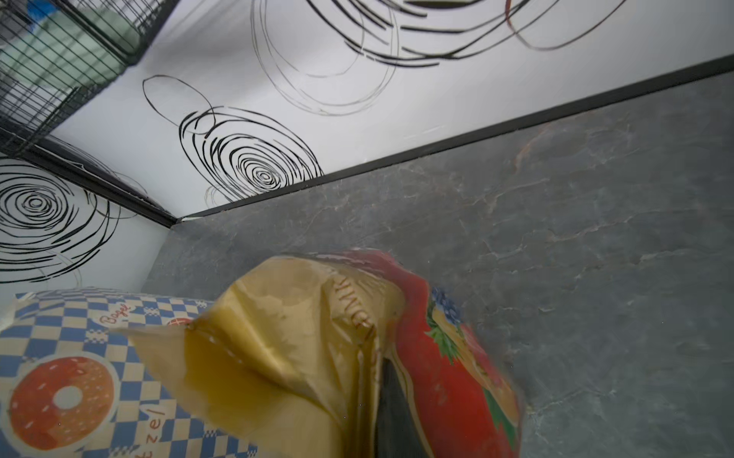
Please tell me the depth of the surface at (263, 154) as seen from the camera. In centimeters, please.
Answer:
54 centimeters.
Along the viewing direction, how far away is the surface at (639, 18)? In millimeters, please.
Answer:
278 millimeters.
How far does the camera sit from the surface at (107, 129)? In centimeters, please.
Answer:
55 centimeters.
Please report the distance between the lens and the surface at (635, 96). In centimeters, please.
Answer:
31 centimeters.
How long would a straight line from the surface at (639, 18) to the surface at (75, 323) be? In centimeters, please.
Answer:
56 centimeters.
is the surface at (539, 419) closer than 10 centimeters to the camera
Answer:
No.
